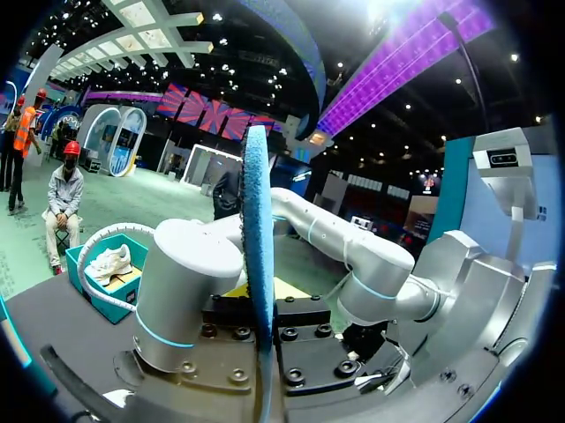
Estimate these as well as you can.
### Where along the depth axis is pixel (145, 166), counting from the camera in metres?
6.17

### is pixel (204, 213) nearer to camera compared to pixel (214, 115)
Yes.

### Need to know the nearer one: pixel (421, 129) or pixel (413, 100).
pixel (413, 100)

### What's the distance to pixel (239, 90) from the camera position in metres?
5.80

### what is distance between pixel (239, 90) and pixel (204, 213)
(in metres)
4.67

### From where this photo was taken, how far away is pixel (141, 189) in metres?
4.56

